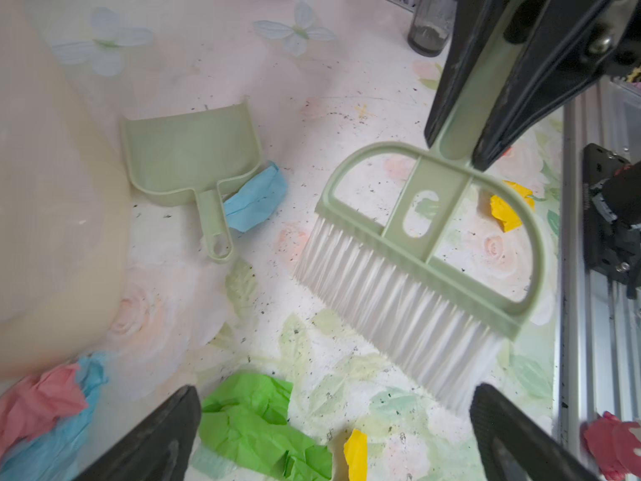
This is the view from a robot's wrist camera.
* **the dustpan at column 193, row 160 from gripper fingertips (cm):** 28.3
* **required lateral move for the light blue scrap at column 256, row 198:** left
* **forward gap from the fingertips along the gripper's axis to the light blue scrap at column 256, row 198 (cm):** 20.6
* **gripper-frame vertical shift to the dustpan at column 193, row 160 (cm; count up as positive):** 2.6
